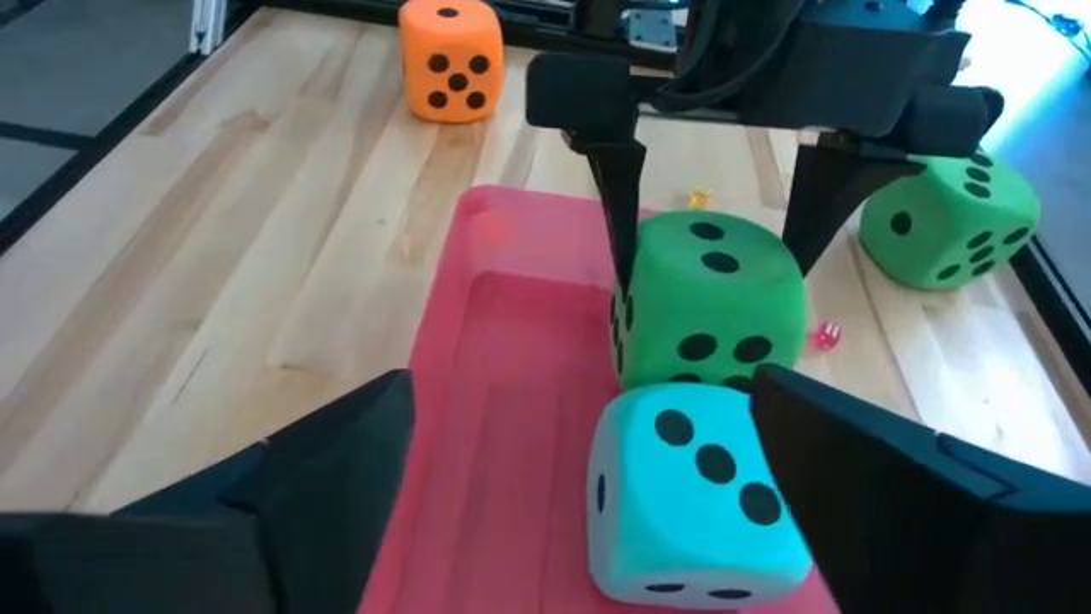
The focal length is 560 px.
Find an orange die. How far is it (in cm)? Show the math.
Position in the image: (452, 41)
Edges: (403, 61), (502, 61)
Apparent size = 502 - 403 = 99 px
Real size ≈ 8.0 cm
Depth = focal length · real size / apparent size = 560 · 8.0 / 99 = 45.3 cm
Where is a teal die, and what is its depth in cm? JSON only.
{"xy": [694, 539], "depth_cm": 20.6}
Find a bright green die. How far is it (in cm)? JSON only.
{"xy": [948, 222], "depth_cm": 37.7}
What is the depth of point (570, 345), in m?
0.353
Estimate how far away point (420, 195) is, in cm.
42.6
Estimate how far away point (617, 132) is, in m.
0.216
